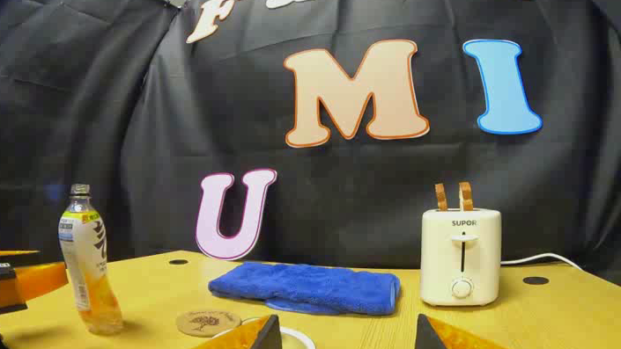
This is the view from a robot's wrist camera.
From where this photo was taken, how far away is the coaster at (208, 323)?
A. 33 cm B. 16 cm C. 67 cm
A
The surface at (269, 150) vs the surface at (402, 334): is the first one nearer the camera?
A. Yes B. No
B
Depth-wise, the surface at (222, 326) or the surface at (144, 156): which comes first?
A. the surface at (222, 326) B. the surface at (144, 156)
A
Please report the distance between the lens and the surface at (276, 141).
A. 142 cm B. 80 cm
B
